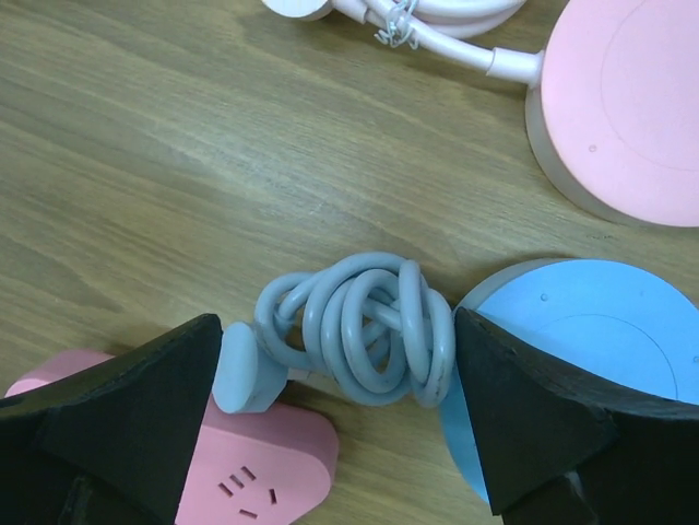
1. What is the depth value of the spot at pixel column 481, row 96?
The spot at pixel column 481, row 96 appears at a camera distance of 0.182 metres.
2. the depth at the spot at pixel column 297, row 417?
From the viewpoint of this photo, the spot at pixel column 297, row 417 is 0.191 metres away.
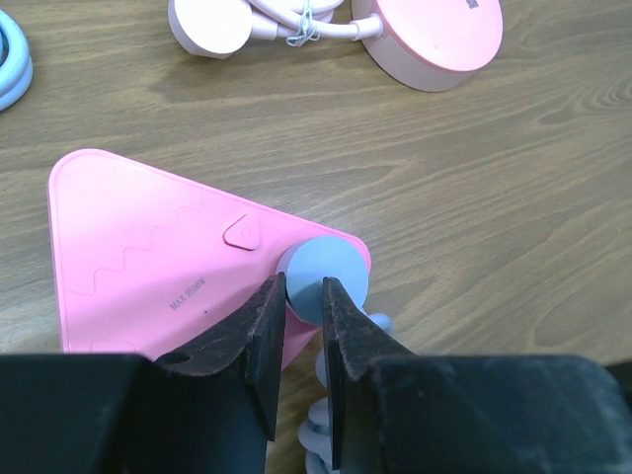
3. What is the depth value of the spot at pixel column 513, row 298?
The spot at pixel column 513, row 298 appears at a camera distance of 0.223 metres.
4. the depth at the spot at pixel column 368, row 159?
From the viewpoint of this photo, the spot at pixel column 368, row 159 is 0.201 metres away.
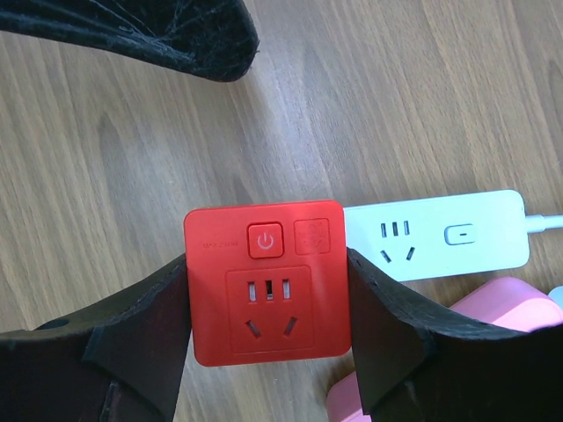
5. What is the depth value of the spot at pixel column 399, row 246?
The spot at pixel column 399, row 246 appears at a camera distance of 0.190 metres.
6. the depth at the spot at pixel column 327, row 149?
From the viewpoint of this photo, the spot at pixel column 327, row 149 is 0.218 metres away.
